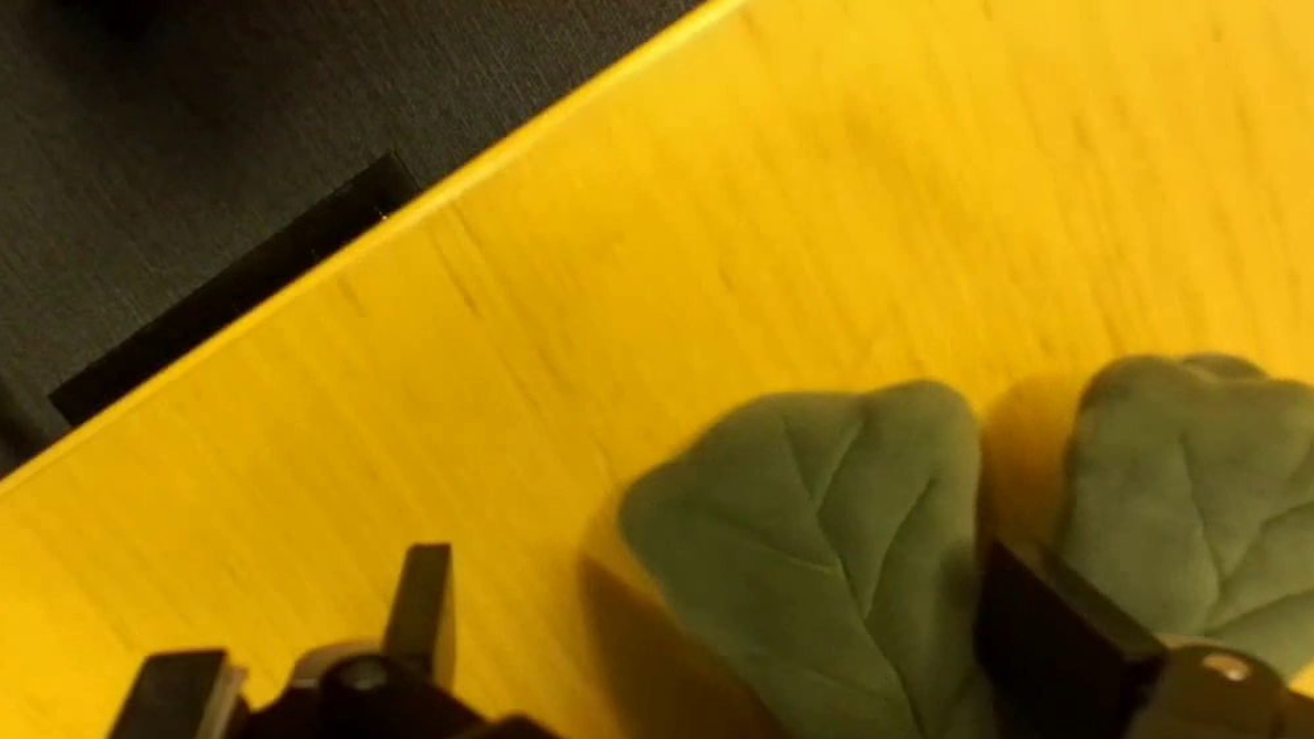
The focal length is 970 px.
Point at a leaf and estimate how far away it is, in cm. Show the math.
Pixel: (797, 526)
Opposite edges: (670, 605), (976, 584)
Size in the image = sqrt((976 - 670)^2 + (605 - 584)^2) = 307 px
Actual size ≈ 4.9 cm
Distance from the camera = focal length * actual size / size in the image = 970 * 4.9 / 307 = 15.5 cm
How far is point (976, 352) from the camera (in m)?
0.18
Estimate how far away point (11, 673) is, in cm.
21.4
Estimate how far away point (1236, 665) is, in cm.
11.1
